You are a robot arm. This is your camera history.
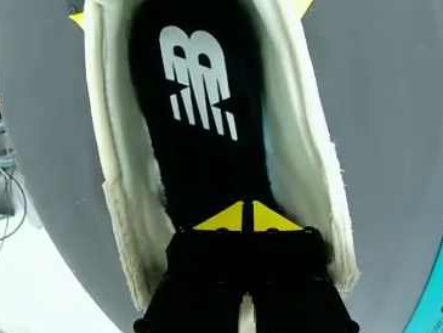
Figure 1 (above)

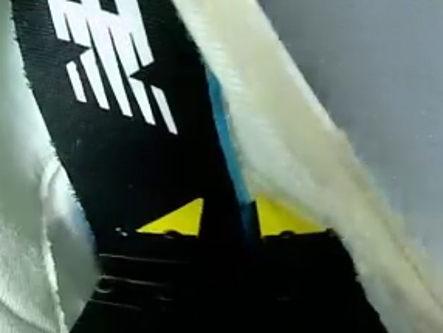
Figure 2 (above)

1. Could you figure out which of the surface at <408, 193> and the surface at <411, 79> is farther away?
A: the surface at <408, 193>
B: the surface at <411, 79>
A
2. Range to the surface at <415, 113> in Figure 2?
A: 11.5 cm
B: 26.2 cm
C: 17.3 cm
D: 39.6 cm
A
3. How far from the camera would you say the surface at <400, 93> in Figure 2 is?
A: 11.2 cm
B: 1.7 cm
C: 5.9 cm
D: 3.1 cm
A
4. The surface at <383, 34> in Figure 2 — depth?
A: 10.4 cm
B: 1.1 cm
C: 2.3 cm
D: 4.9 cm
A
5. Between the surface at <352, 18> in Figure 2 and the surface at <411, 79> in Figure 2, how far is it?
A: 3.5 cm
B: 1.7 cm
A
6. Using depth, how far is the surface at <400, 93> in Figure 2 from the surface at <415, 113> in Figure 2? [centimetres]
1.2 cm
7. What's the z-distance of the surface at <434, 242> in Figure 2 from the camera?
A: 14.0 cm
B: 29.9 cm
A
